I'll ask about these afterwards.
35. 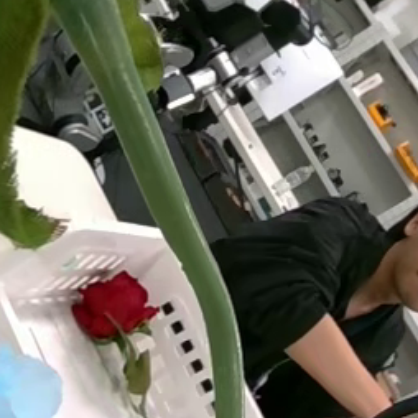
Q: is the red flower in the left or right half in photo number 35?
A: left
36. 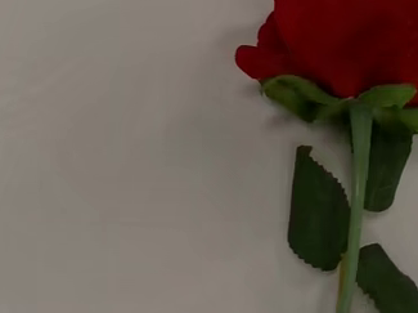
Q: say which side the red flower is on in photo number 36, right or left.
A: right
